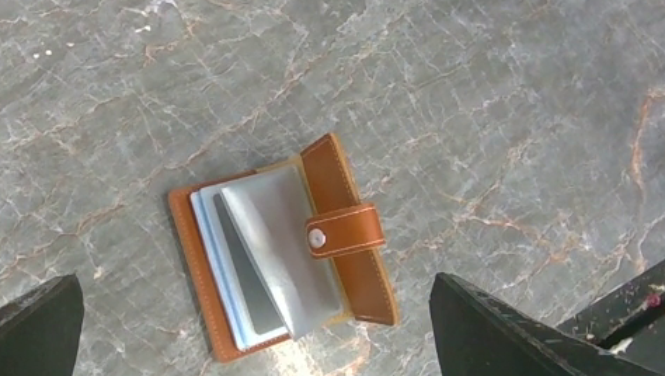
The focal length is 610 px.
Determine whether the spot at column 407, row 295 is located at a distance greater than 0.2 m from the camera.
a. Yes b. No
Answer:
a
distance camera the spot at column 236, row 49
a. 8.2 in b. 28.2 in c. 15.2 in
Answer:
c
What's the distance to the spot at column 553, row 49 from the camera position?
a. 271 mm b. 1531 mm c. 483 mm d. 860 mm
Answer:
c
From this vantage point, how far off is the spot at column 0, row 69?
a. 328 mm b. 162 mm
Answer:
a
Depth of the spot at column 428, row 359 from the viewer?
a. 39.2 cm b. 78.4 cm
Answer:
a
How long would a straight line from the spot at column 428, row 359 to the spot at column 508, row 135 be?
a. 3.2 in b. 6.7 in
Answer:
b
